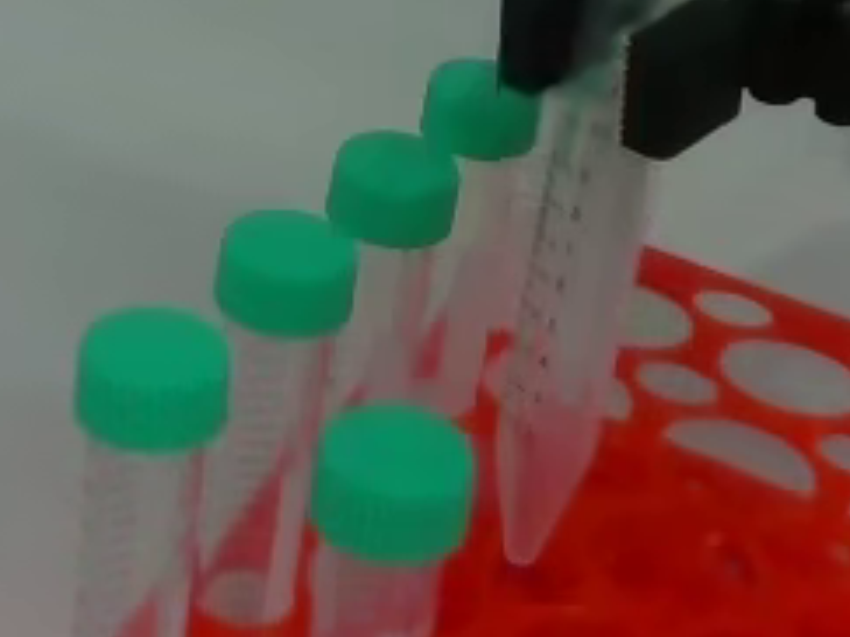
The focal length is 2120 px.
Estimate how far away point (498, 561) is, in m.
0.366
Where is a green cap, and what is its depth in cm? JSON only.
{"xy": [397, 474], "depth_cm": 26.9}
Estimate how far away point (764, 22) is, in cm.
34.6
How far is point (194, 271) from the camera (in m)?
0.541
